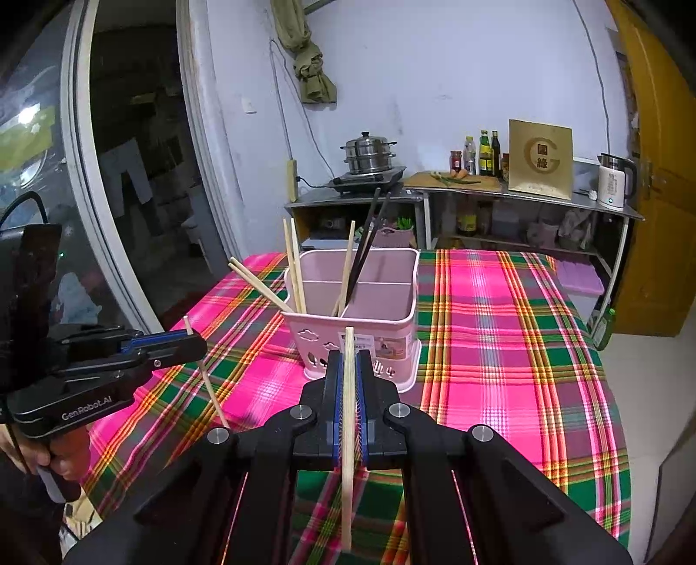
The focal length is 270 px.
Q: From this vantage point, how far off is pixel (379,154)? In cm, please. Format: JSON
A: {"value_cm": 123.2}
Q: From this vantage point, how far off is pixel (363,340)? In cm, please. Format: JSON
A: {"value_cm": 27.3}
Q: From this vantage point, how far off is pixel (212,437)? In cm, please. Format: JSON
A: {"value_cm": 6.4}
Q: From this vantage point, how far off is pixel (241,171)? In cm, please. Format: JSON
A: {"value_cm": 110.6}
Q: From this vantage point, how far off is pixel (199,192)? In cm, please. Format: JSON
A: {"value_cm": 162.4}
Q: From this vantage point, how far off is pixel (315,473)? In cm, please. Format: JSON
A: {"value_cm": 22.6}
